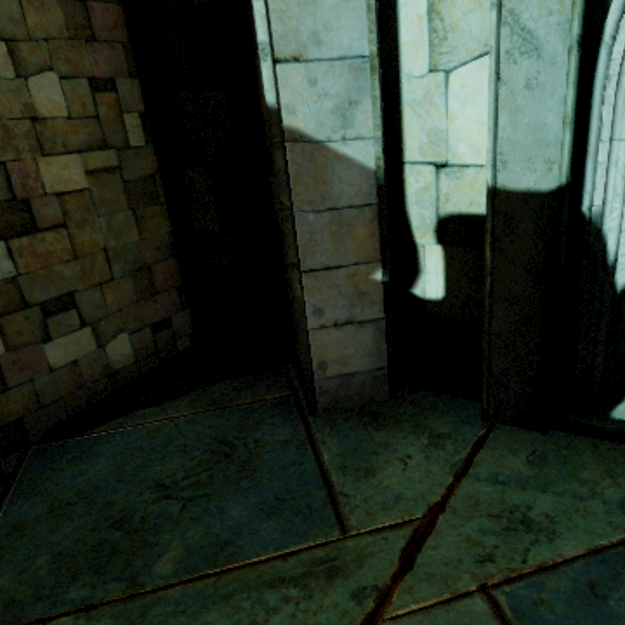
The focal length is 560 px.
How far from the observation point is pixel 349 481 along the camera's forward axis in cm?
416

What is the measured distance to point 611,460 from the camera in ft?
12.9

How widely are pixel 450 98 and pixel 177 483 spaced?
3.65 metres

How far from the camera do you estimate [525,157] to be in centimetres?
382

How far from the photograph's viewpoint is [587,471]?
3.87 m

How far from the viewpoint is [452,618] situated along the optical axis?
2.89m

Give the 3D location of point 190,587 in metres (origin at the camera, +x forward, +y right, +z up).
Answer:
(3.41, -0.73, -1.69)

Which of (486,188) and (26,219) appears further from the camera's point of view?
(26,219)

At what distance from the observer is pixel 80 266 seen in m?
5.54

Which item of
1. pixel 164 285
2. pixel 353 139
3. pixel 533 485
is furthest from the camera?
pixel 164 285

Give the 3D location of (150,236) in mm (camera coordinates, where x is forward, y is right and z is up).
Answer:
(6137, -1625, 752)

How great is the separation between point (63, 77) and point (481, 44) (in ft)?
11.6

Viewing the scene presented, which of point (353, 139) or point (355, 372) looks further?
point (355, 372)

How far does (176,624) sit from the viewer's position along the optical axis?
125 inches

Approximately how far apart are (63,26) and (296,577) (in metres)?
4.83

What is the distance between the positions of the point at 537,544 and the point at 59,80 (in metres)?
5.29

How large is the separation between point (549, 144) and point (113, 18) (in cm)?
416

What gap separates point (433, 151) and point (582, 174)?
1181 millimetres

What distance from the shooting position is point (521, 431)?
4.48 meters

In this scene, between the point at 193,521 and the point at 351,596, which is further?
the point at 193,521

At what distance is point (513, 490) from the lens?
12.4 ft

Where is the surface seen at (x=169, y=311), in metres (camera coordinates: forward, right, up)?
(6.43, -1.52, -0.02)

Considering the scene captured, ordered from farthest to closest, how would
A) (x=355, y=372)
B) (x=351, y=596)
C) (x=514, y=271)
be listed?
(x=355, y=372), (x=514, y=271), (x=351, y=596)
